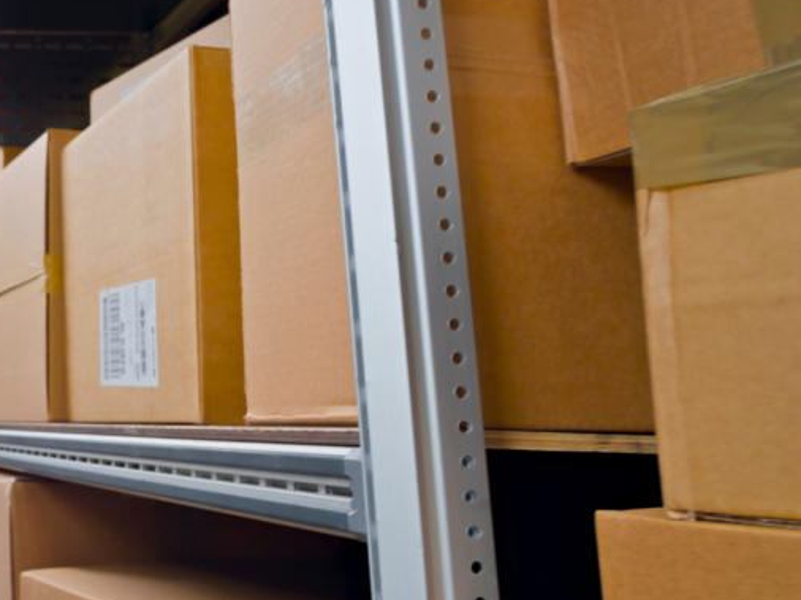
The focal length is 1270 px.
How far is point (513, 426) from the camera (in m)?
1.15
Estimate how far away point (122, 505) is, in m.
1.86
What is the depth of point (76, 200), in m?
1.80
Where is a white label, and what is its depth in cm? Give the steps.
Position in the image: (129, 336)
Endpoints: (130, 284), (130, 387)
Span in pixels = 387 − 284 = 103 px
True span ≈ 13.0 cm
Depth = focal length × true span ÷ span in pixels = 1270 × 13.0 ÷ 103 = 160.3 cm
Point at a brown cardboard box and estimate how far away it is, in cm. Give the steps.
Position in the image: (157, 252)
Endpoints: (148, 420), (186, 49)
Span in pixels = √((186 − 148)² + (420 − 49)²) = 373 px
True span ≈ 45.3 cm
Depth = focal length × true span ÷ span in pixels = 1270 × 45.3 ÷ 373 = 154.2 cm
